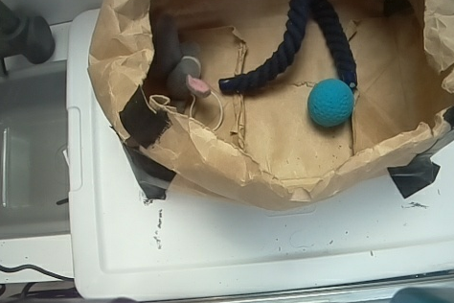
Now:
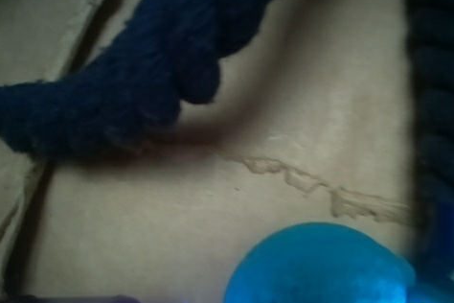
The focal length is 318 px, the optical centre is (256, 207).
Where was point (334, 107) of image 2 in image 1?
[313, 64]
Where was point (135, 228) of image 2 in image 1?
[271, 108]
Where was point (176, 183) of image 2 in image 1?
[278, 94]
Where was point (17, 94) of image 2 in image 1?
[241, 76]
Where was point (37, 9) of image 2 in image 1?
[222, 57]
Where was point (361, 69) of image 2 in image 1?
[317, 53]
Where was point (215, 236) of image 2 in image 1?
[293, 104]
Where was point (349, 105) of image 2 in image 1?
[316, 63]
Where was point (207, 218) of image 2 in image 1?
[289, 100]
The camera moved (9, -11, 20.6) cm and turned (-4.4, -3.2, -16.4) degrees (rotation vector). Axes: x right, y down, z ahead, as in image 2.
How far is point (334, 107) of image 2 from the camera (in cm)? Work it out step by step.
In image 1: (313, 64)
Lens distortion: small
Without the rotation = (313, 64) rotated by (4.4, 3.2, 16.4) degrees = (378, 57)
Parallax in y = 57 − 107 = -50 px
Pixels from centre = 57 − 207 = -150 px
Depth = (focal length × move down − pixels from centre × move ahead) / parallax = (318 × (-11) − (-150) × 20.6) / (-50) = (-3498 − (-3090)) / (-50) = -408 / (-50) = 8.2 cm
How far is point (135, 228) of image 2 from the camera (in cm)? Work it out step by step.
In image 1: (271, 108)
Lens distortion: small
Without the rotation = (271, 108) rotated by (4.4, 3.2, 16.4) degrees = (321, 91)
Parallax in x = 321 − 135 = 186 px
Pixels from centre = 321 − 256 = 65 px
Depth = (focal length × move right − pixels from centre × move ahead) / parallax = (318 × 9 − 65 × 20.6) / 186 = (2862 − 1339) / 186 = 1523 / 186 = 8.2 cm
